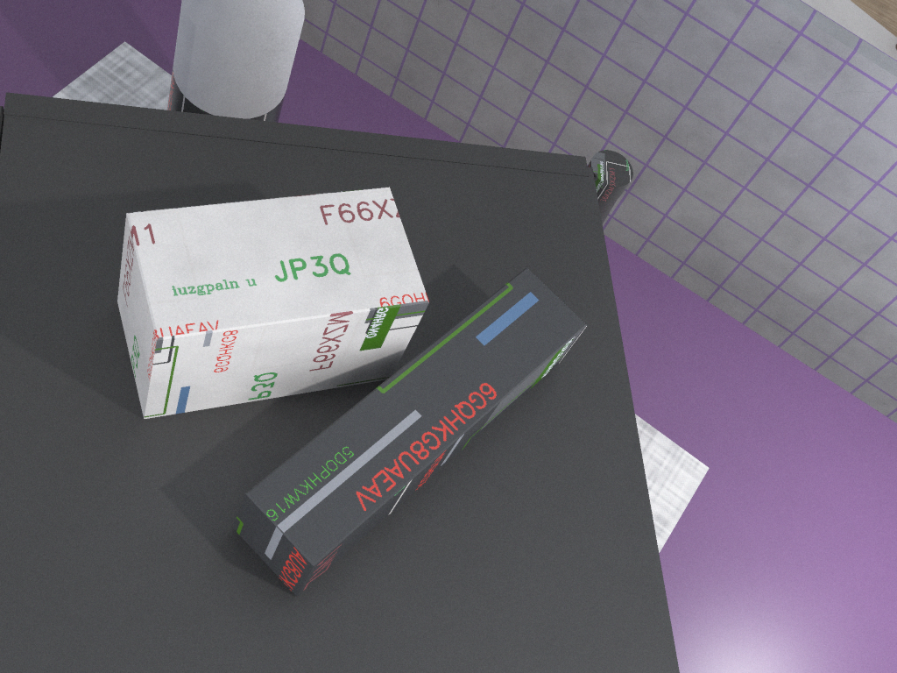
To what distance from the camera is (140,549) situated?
0.539 meters

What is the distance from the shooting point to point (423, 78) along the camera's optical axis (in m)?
1.374

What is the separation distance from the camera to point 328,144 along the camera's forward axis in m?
0.676

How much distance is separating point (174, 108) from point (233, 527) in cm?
50.1

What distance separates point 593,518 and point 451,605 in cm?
8.8

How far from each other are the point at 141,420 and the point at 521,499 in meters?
0.184

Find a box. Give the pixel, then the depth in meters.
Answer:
(405, 431), 0.555 meters

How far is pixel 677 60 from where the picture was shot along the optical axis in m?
1.189

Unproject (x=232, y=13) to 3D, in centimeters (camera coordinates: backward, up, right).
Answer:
(-86.2, 22.4, -15.0)

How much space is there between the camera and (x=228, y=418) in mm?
580

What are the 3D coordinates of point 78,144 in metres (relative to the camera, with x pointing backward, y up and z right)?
(-0.632, 0.098, -0.188)

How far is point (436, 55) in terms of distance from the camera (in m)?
1.340

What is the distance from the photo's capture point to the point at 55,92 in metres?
1.099

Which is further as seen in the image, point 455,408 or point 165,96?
point 165,96

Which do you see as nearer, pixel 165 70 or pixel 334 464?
pixel 334 464

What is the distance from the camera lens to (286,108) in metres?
1.162

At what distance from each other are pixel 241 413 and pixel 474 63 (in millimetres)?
816

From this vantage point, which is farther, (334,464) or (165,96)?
(165,96)
